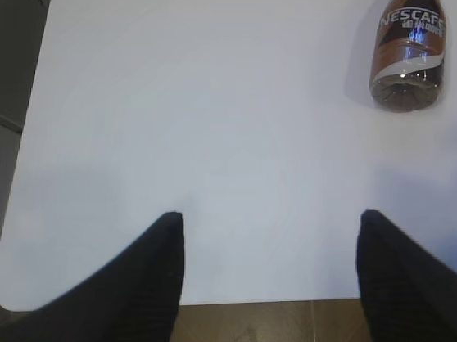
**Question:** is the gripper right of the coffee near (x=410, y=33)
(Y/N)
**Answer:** N

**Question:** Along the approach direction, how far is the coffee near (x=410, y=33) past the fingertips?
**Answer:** 24 cm

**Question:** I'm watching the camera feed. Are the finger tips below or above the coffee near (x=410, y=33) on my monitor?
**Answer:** below

